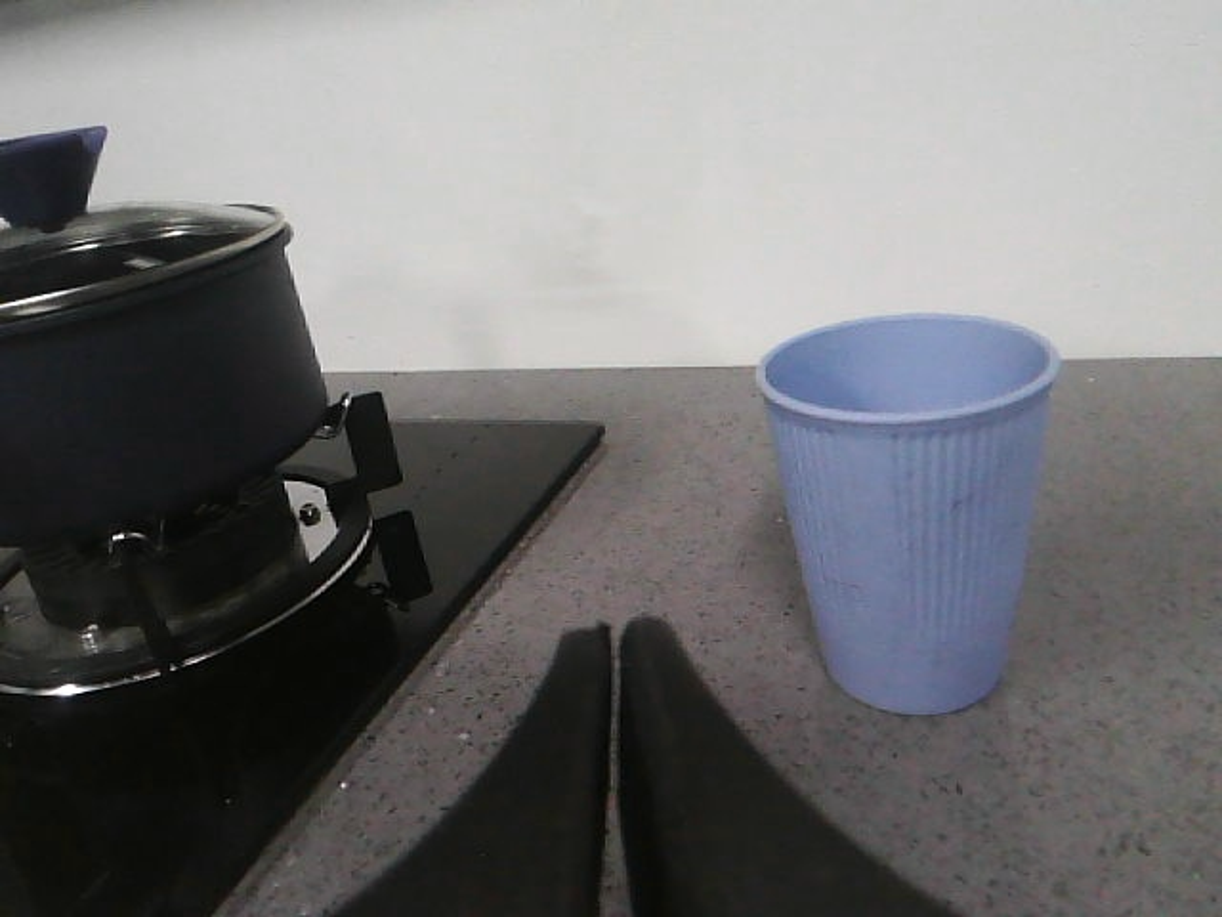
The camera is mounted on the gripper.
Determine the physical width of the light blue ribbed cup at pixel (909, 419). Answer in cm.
That'd be about 6.7 centimeters.

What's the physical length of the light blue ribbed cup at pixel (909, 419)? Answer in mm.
Around 121 millimeters long.

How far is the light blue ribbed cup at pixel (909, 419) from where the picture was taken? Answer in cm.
Roughly 23.0 centimeters.

